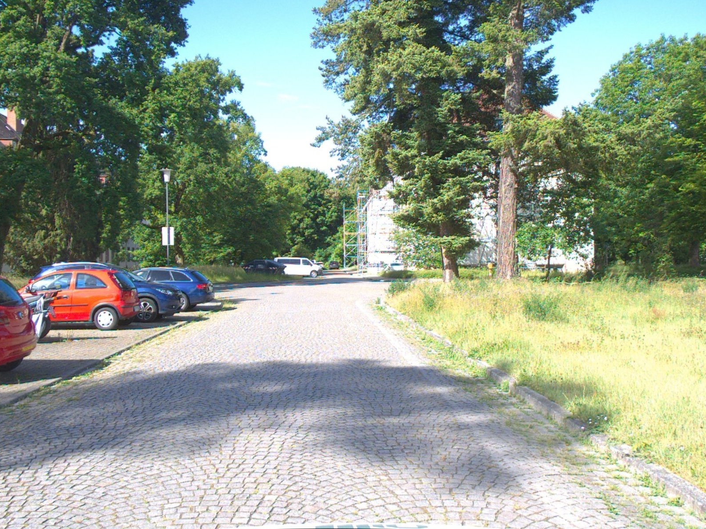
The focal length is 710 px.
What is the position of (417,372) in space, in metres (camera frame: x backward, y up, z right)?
(-10.02, -1.44, 0.90)

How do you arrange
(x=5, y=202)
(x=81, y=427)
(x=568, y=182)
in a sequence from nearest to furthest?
(x=81, y=427) < (x=568, y=182) < (x=5, y=202)

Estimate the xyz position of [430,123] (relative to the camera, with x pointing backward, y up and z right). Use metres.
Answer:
(-30.88, 5.84, 3.34)

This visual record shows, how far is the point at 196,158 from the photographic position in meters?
72.2

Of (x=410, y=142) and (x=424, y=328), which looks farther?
(x=410, y=142)

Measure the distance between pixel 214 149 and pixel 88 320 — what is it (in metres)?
58.5

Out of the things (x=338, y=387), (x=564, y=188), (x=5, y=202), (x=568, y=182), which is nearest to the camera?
(x=338, y=387)

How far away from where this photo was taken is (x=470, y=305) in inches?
717

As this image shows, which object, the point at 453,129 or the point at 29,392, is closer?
the point at 29,392

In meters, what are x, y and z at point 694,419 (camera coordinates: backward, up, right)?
(-6.12, -1.25, 2.89)

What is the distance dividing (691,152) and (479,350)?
34.9 m

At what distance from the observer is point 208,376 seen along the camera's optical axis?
9.68m

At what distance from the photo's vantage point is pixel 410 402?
7.89 m

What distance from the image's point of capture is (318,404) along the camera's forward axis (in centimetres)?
770

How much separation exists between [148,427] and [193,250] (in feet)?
225

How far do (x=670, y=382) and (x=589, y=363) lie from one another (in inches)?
48.4

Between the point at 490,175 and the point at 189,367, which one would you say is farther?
the point at 490,175

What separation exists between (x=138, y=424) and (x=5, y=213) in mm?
32985

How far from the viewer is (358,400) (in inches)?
311

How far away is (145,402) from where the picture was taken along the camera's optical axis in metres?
8.00

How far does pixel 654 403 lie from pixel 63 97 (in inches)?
1345

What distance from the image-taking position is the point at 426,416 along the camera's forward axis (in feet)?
23.7

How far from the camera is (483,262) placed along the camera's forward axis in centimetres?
6752
